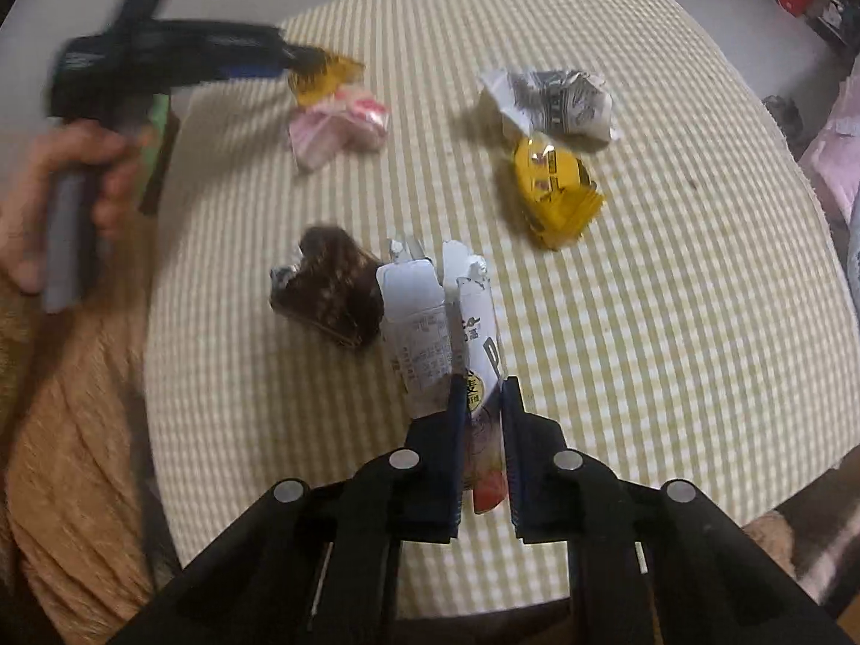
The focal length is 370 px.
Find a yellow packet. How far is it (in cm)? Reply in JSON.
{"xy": [553, 188], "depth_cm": 17.6}
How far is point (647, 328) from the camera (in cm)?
18.3
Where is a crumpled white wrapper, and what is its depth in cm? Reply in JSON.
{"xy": [553, 101], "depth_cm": 18.2}
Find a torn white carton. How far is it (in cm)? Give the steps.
Pixel: (439, 327)
Edges: (381, 332), (447, 324)
Size in the image = √((447 - 381)² + (332 - 324)²) = 66 px
True size ≈ 2.2 cm
Depth = focal length × true size / size in the image = 370 × 2.2 / 66 = 12.3 cm
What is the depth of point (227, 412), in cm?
18.2
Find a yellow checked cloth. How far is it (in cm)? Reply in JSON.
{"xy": [662, 285], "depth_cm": 18.9}
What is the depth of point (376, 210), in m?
0.210
